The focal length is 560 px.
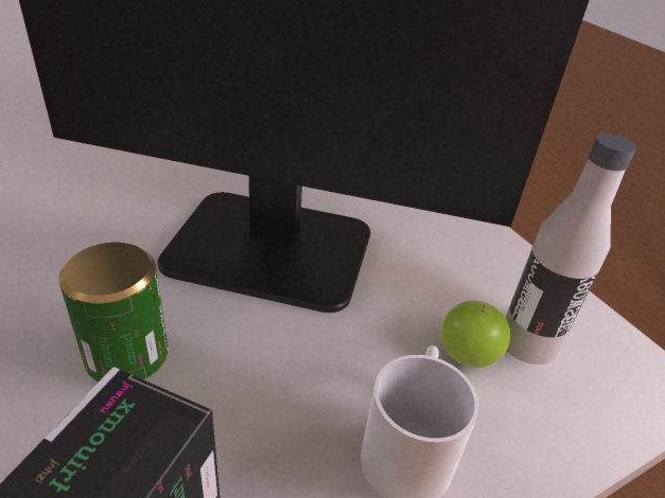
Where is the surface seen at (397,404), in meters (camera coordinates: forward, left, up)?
(0.469, -0.054, -0.130)

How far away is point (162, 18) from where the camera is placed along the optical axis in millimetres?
518

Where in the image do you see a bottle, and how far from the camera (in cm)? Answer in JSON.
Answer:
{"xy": [567, 255], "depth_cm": 47.3}

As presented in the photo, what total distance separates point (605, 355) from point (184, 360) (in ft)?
1.383

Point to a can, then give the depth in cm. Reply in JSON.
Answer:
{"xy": [116, 309], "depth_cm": 43.7}

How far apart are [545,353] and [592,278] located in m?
0.097

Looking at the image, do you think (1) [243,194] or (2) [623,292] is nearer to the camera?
(1) [243,194]

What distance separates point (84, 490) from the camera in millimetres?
258

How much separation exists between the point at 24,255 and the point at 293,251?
0.972 feet

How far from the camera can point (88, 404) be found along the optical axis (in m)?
0.293

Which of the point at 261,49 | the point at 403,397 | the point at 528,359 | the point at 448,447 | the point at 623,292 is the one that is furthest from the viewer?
the point at 623,292

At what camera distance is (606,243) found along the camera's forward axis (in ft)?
1.546

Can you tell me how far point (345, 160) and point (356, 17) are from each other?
0.456ft

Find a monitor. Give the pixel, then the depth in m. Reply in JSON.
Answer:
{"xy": [309, 112], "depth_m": 0.541}

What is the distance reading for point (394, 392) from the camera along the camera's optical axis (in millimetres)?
456

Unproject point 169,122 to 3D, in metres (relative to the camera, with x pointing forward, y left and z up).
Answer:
(0.584, 0.171, 0.132)

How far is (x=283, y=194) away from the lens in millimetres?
618

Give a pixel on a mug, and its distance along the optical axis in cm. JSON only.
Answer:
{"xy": [422, 411], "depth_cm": 47.3}

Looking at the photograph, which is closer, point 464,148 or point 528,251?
point 464,148

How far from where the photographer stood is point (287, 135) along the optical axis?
56.1 cm

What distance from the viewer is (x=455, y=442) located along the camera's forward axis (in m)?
0.384
